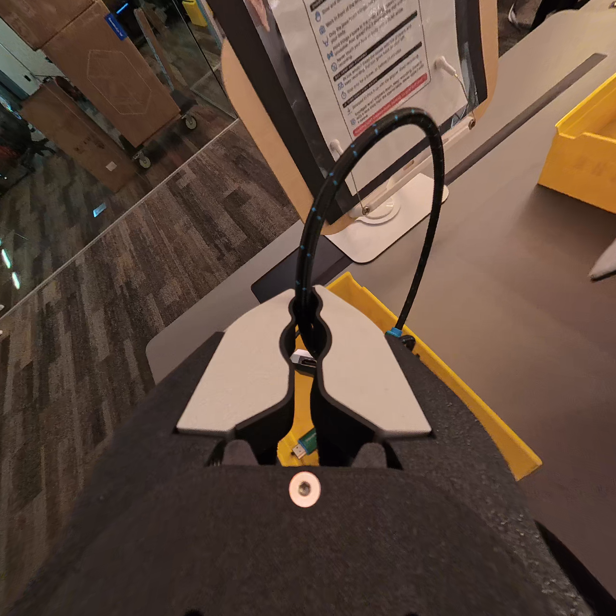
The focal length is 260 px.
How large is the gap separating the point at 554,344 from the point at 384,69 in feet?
1.322

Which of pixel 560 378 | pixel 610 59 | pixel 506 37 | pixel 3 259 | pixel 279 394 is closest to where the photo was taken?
pixel 279 394

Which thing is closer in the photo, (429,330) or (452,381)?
(452,381)

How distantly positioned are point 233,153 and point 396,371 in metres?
2.531

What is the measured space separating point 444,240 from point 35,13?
9.473 ft

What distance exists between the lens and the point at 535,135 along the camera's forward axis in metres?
0.479

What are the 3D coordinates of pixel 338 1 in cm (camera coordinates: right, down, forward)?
(2.9, -29.6, 24.9)

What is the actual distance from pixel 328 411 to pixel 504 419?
1.220ft

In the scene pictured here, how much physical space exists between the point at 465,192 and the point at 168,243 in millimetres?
2007

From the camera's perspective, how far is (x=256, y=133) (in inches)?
10.97

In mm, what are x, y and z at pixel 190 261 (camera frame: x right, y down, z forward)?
(-809, -319, 1778)

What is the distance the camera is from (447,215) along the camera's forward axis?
0.470 metres

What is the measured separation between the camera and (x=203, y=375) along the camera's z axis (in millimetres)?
78

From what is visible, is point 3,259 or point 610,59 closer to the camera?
point 610,59

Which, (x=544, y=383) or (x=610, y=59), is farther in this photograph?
(x=610, y=59)

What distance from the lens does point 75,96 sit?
142.34 inches

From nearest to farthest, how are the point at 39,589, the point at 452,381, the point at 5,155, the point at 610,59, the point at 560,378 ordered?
the point at 39,589 → the point at 452,381 → the point at 560,378 → the point at 610,59 → the point at 5,155

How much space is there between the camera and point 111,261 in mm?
2115

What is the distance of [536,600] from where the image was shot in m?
0.038

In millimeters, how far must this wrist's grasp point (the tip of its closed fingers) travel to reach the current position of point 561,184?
516

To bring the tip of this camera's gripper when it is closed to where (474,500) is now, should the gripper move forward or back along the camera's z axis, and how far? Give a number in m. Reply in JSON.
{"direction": "back", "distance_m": 0.092}

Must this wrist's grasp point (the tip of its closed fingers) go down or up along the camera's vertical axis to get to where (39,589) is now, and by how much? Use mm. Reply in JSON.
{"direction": "down", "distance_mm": 53}

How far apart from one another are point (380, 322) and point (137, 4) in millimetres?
5469

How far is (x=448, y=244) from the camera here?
447 millimetres

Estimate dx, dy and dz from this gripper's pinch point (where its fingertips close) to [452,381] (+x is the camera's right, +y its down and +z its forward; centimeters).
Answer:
(15.6, 8.7, 13.4)

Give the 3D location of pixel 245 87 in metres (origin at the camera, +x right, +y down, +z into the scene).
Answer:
(-0.062, -0.218, 0.256)

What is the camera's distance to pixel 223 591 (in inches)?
1.50
